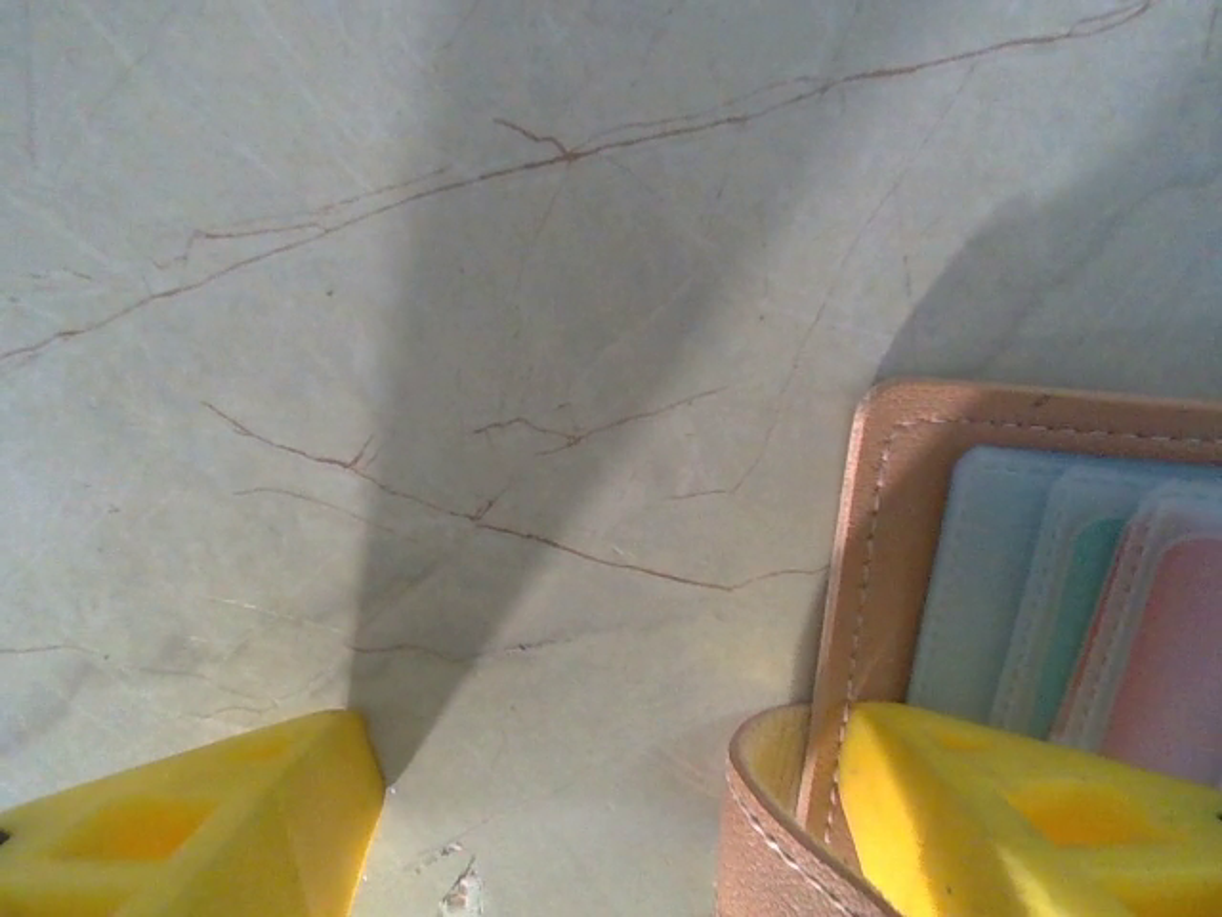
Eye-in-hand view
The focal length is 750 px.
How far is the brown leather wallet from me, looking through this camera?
7.2 cm
